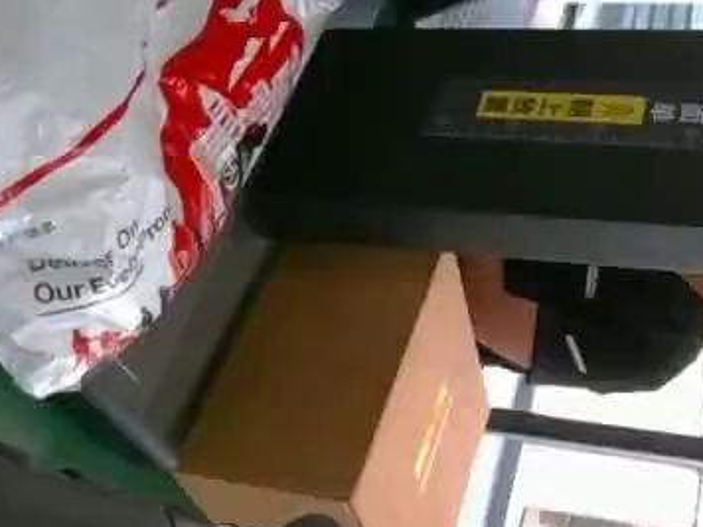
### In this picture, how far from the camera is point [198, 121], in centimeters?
Around 33.8 cm

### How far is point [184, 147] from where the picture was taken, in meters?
Around 0.334 m

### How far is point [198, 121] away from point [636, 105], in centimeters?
Around 26.0 cm

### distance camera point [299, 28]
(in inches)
Around 15.2 in

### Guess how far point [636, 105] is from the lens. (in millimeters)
Around 477 mm

